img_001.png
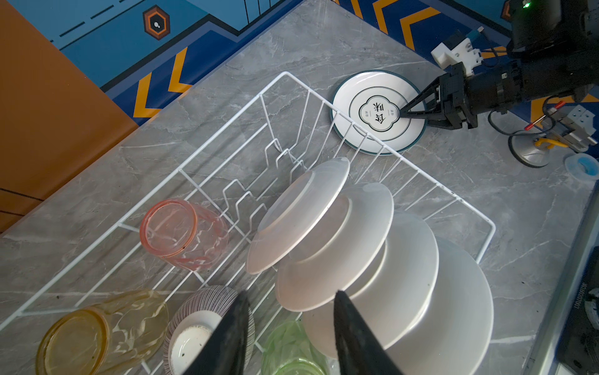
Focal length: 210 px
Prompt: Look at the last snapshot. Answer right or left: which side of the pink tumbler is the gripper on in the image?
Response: right

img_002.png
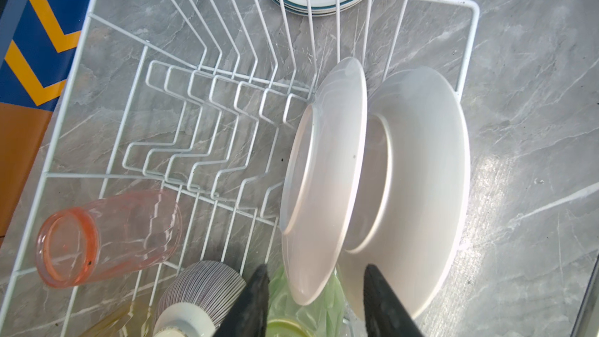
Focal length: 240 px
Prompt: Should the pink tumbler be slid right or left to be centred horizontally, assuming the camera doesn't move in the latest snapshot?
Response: right

